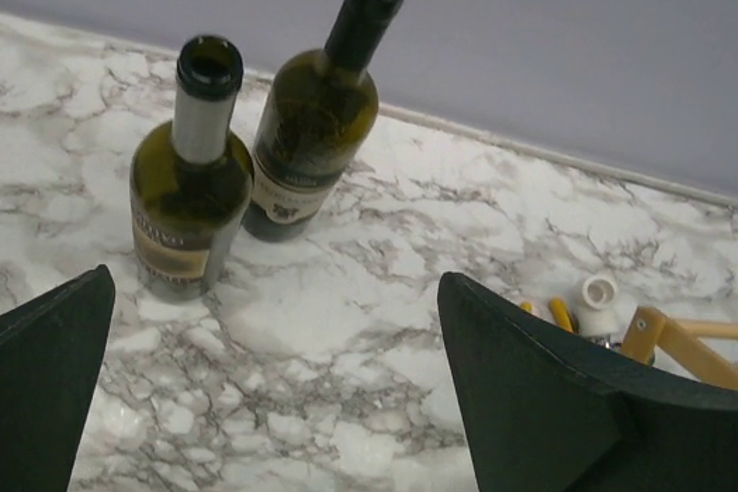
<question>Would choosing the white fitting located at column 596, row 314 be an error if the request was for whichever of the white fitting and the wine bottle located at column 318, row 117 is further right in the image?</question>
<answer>no</answer>
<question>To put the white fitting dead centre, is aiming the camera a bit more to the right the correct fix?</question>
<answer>yes</answer>
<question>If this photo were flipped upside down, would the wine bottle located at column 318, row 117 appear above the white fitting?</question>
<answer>no</answer>
